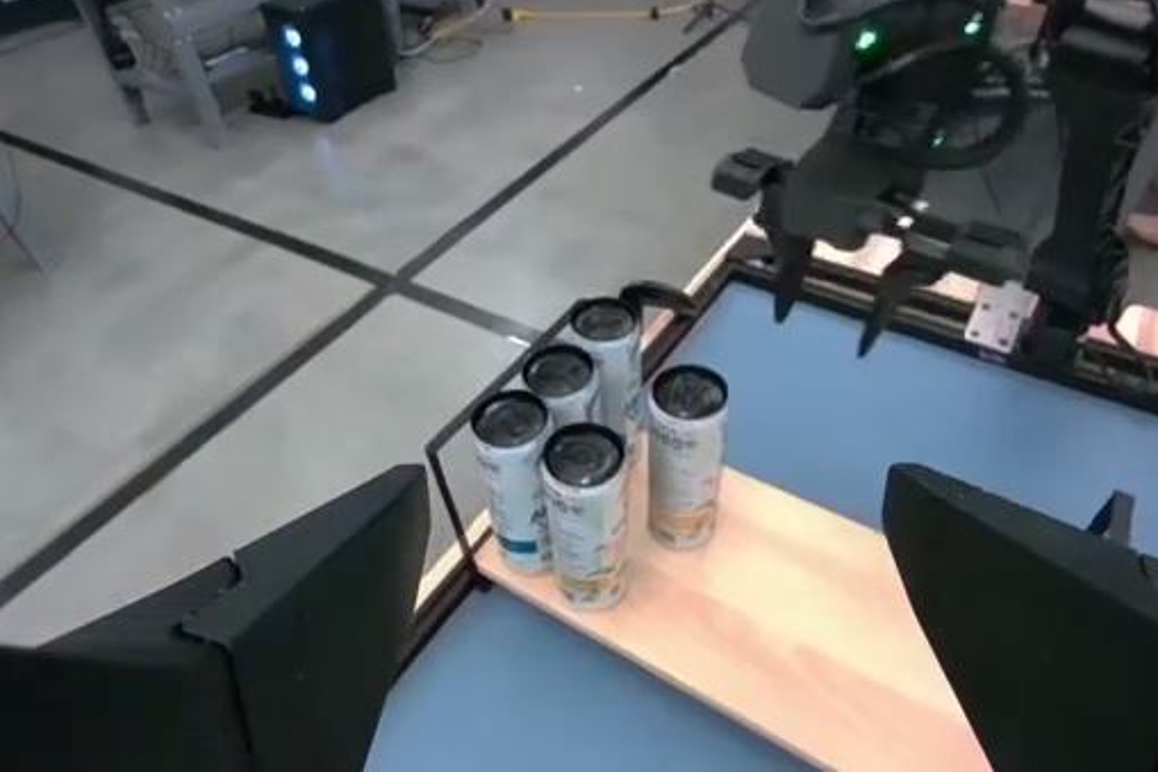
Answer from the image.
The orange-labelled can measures 2 inches across.
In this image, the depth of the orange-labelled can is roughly 21 inches.
